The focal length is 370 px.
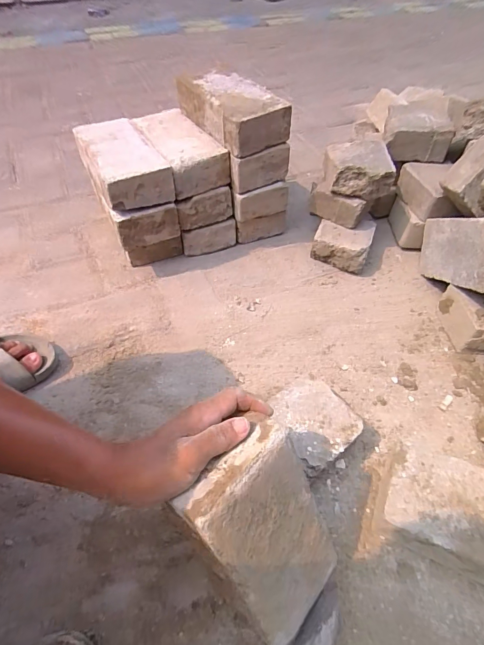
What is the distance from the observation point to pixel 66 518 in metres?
0.45

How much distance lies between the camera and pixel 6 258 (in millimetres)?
721

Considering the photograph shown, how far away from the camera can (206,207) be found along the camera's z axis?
658 mm

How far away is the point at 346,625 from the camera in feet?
1.30

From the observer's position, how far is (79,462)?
0.938 ft

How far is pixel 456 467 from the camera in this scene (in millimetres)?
442

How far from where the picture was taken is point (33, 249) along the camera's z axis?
0.73 m

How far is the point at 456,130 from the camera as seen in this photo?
2.157ft

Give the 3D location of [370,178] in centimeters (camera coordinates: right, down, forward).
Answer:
(21.8, -24.5, 63.6)

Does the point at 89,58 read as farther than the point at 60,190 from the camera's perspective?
Yes

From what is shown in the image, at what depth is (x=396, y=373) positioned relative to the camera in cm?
58.7

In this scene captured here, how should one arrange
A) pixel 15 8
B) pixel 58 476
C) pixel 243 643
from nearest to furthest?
pixel 58 476
pixel 243 643
pixel 15 8

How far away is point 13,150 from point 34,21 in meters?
1.05

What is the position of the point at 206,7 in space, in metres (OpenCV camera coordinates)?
(-0.176, -1.562, 1.856)

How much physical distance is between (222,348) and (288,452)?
30.8cm

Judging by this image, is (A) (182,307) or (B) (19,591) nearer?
(B) (19,591)

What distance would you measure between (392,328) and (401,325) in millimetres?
18

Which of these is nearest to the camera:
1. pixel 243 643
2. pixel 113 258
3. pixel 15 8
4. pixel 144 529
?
pixel 243 643

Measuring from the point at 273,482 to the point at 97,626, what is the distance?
261 mm

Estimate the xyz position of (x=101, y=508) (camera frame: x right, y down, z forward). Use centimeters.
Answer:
(-17.2, 22.8, 46.0)

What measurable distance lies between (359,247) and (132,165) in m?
0.41

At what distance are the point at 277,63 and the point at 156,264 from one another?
1.01 m

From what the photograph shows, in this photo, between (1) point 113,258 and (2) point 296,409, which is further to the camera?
(1) point 113,258
